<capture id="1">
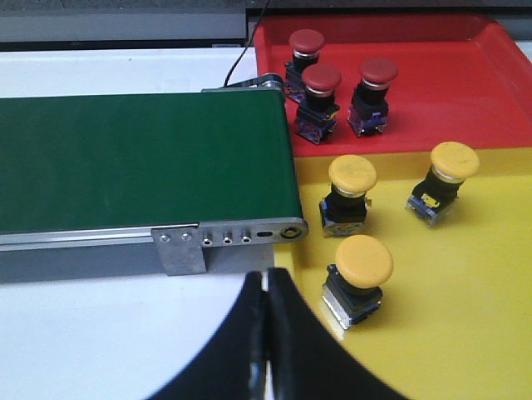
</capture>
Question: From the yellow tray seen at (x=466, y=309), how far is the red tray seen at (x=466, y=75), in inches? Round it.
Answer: about 13 inches

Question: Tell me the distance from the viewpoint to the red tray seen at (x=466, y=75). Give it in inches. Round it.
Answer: about 21 inches

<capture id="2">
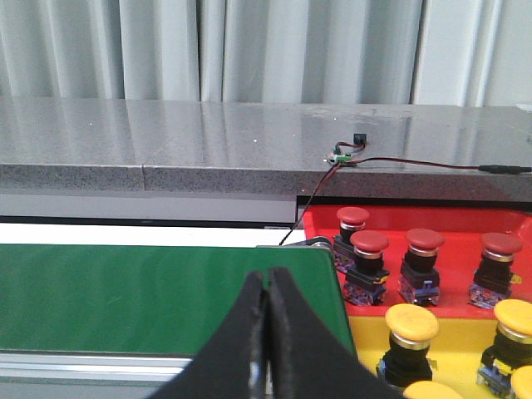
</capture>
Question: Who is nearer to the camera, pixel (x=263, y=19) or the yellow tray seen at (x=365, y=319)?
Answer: the yellow tray seen at (x=365, y=319)

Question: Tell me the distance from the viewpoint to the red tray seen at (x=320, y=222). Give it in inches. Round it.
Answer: about 24 inches

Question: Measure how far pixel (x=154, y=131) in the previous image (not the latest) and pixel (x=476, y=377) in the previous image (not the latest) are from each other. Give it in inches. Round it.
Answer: about 12 inches

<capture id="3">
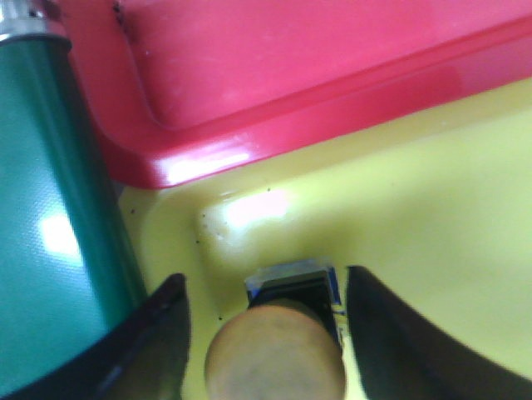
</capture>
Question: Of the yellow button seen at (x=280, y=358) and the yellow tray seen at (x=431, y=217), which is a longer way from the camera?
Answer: the yellow tray

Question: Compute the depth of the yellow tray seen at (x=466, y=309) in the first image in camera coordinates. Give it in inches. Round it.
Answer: about 13 inches

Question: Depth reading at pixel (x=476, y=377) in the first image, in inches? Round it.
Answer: about 12 inches

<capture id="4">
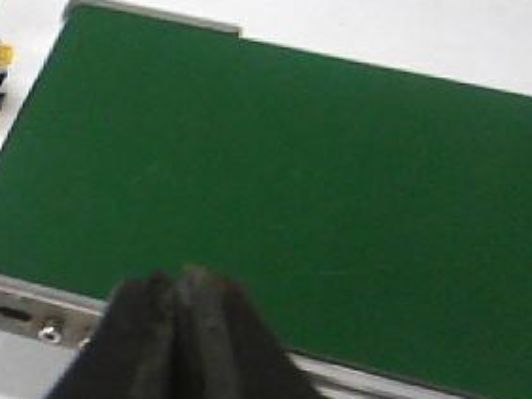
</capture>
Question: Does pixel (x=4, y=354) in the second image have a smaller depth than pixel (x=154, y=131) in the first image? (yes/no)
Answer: yes

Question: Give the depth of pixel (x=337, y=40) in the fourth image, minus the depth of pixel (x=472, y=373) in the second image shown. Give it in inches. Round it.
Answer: 7 inches

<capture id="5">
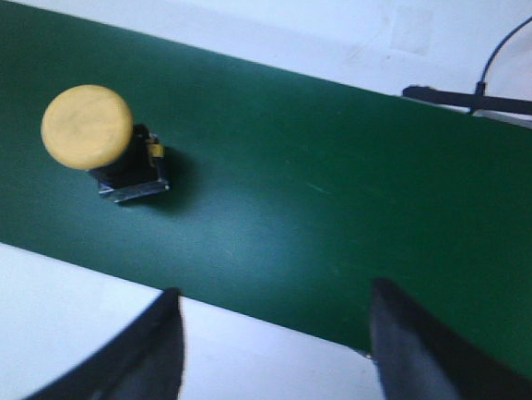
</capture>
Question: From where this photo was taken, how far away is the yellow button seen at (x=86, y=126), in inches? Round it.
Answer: about 8 inches

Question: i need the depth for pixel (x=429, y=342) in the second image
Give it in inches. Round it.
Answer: about 11 inches

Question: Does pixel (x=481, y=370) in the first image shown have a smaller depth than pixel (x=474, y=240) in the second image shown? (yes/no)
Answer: yes

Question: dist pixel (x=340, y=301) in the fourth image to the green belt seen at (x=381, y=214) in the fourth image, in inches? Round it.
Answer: about 2 inches

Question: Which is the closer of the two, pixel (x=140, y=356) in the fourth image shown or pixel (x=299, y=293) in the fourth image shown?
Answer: pixel (x=140, y=356) in the fourth image shown

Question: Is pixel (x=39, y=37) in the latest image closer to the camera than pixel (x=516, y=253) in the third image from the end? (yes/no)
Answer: no

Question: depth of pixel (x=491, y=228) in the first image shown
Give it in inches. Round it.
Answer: about 15 inches

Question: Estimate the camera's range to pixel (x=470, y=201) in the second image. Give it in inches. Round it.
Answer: about 23 inches

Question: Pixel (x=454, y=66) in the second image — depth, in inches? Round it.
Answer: about 44 inches

